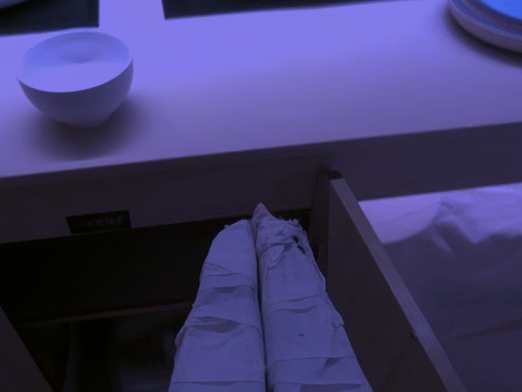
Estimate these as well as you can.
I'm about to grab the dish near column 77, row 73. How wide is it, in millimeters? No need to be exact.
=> I'd estimate 111 mm.
